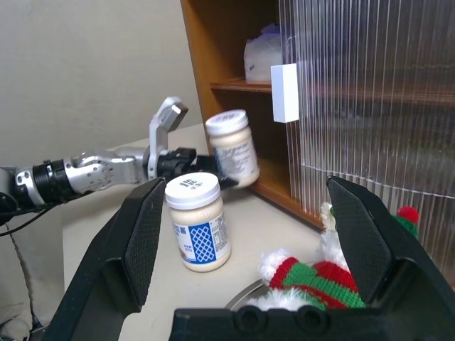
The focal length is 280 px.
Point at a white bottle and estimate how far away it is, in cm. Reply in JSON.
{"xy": [195, 202], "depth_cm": 27.3}
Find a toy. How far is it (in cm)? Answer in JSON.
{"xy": [323, 284], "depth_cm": 18.1}
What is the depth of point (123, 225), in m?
0.076
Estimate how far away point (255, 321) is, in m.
0.062
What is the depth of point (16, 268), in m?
0.946
